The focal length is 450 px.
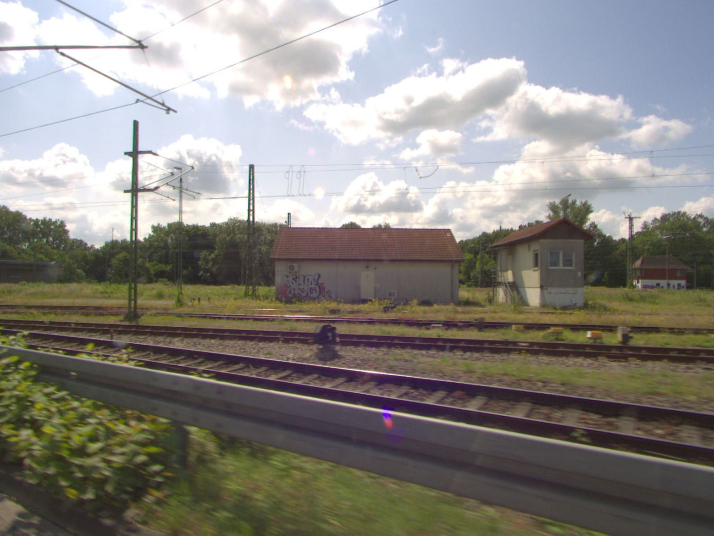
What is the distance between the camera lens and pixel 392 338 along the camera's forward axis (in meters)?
13.7

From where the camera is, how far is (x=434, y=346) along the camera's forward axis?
38.9 ft

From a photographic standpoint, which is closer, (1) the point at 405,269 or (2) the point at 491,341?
(2) the point at 491,341

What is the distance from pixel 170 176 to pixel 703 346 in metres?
23.2

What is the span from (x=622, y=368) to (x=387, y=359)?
509cm

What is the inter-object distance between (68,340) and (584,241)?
103ft

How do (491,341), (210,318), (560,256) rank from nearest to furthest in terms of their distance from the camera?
(491,341) → (210,318) → (560,256)

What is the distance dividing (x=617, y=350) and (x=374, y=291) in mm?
25731

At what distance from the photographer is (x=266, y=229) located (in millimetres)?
50220

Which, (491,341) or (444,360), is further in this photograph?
(491,341)

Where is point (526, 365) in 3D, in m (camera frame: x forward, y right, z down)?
(9.80, 3.66, 2.04)

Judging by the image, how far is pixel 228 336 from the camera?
1367cm

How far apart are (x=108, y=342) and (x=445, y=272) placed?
29.0m

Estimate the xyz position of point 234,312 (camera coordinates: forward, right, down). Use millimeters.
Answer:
(24816, -6794, 2378)

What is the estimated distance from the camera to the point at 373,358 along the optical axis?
10.2 m

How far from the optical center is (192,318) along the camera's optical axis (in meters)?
20.3

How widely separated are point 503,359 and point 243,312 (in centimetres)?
1718

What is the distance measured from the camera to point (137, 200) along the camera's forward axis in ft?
65.7

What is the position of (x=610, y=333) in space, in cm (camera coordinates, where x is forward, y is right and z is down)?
(1582, 880, 220)

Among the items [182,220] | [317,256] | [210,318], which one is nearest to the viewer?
[210,318]

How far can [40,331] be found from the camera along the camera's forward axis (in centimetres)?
1499

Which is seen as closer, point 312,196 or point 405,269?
point 312,196

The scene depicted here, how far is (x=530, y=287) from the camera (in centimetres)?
3389
